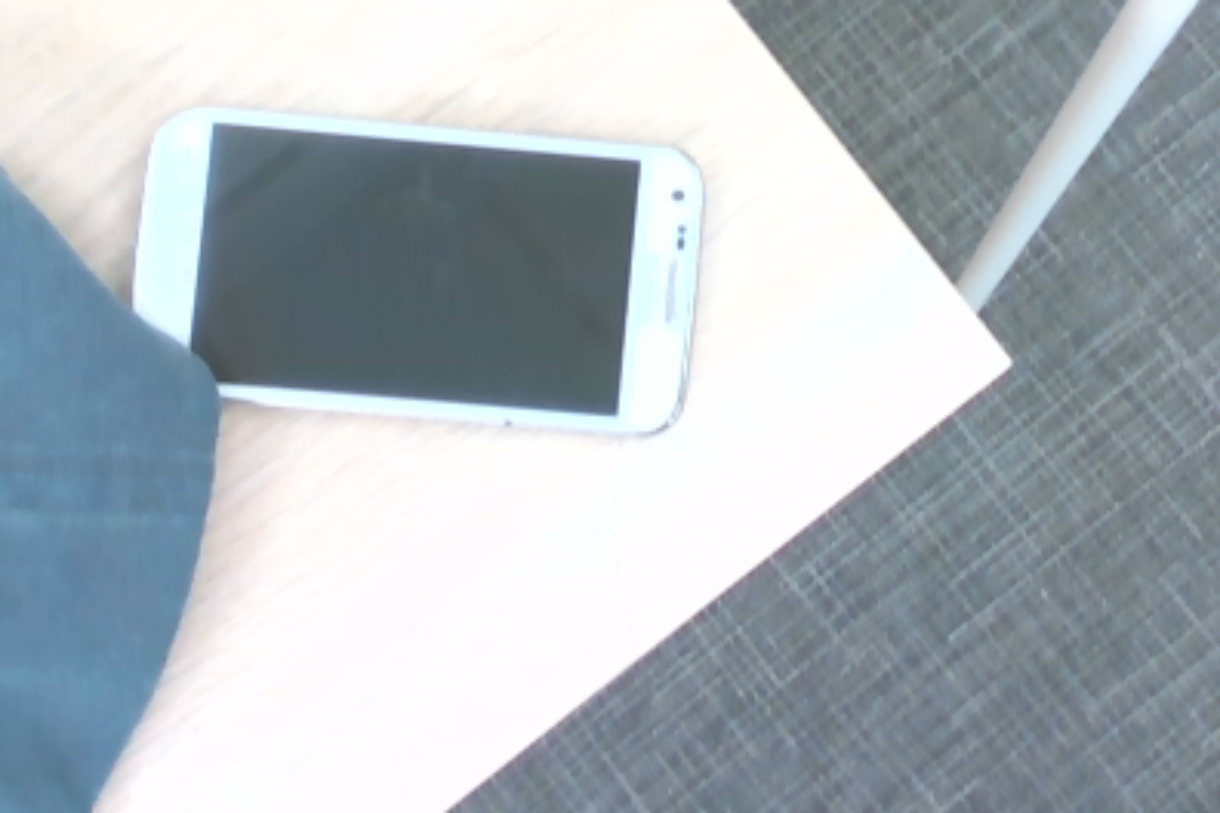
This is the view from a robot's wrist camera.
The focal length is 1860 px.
Find the true width of the white phone. Measure in centimeters. Answer in JSON. -> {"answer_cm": 6.7}
What is the longest measurement of the white phone in centimeters? Answer in JSON. -> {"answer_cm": 13.1}
